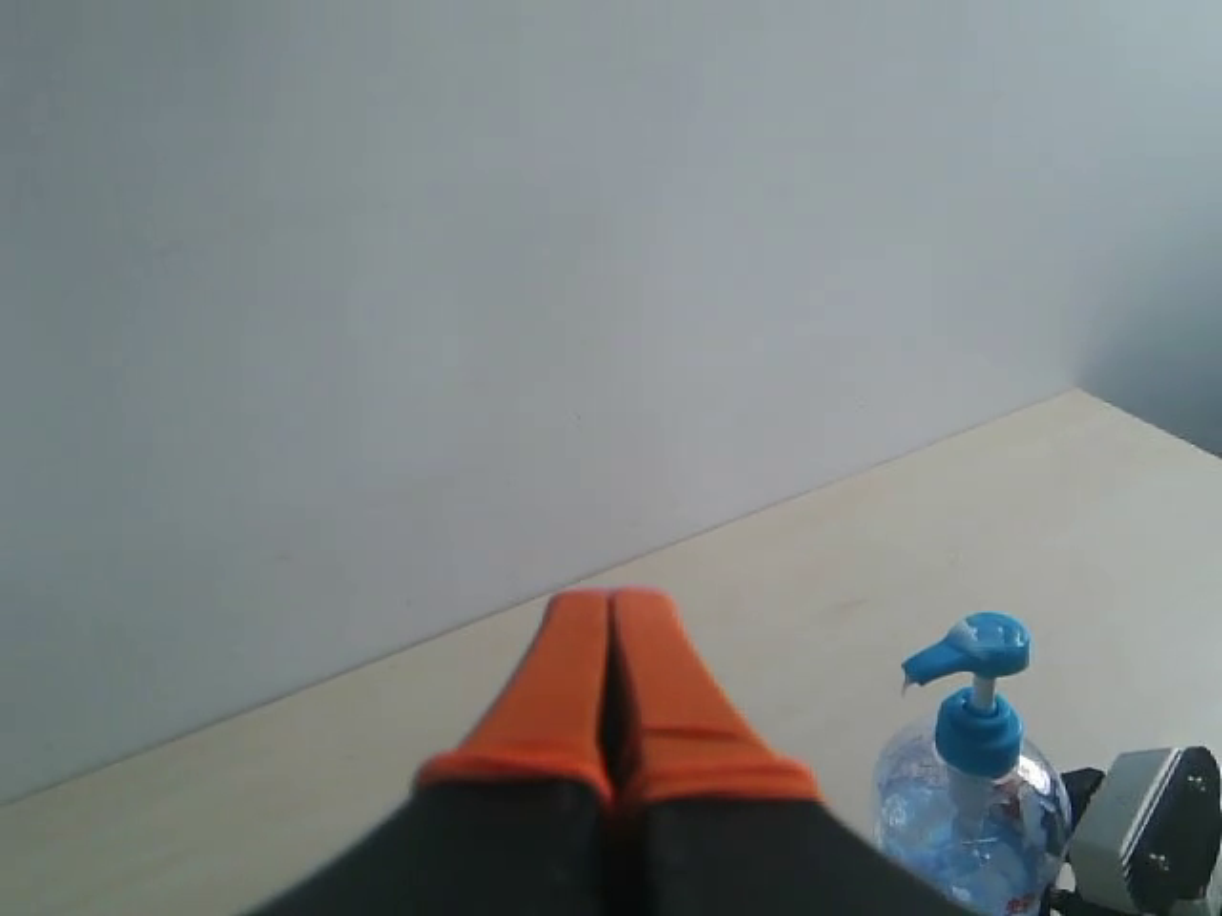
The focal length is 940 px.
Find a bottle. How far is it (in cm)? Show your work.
Position in the image: (972, 783)
Endpoints: (877, 763), (1049, 763)
Span in pixels = 1049 - 877 = 172 px
Real span ≈ 8.2 cm
Depth = focal length · real span / span in pixels = 940 · 8.2 / 172 = 44.8 cm
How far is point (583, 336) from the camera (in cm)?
70.5
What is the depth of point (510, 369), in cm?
68.5
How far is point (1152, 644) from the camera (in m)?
0.741
